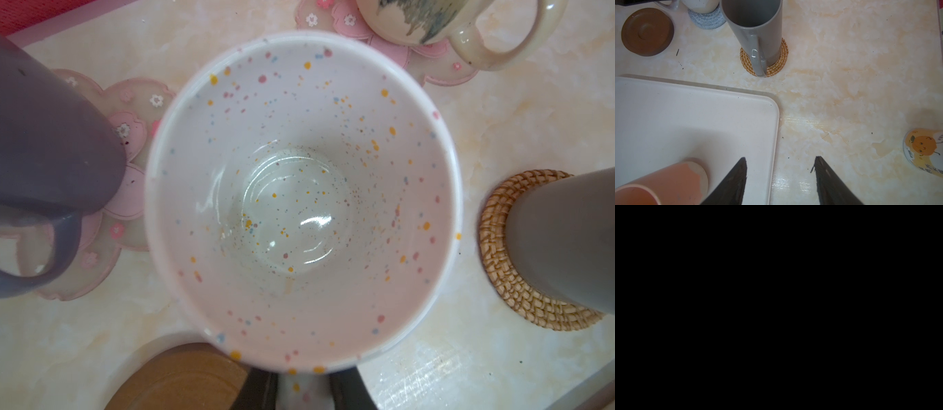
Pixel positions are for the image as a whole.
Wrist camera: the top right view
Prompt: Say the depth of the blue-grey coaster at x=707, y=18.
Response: 27.2 cm

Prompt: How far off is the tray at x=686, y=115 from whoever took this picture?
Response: 24.2 cm

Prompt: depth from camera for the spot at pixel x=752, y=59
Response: 15.8 cm

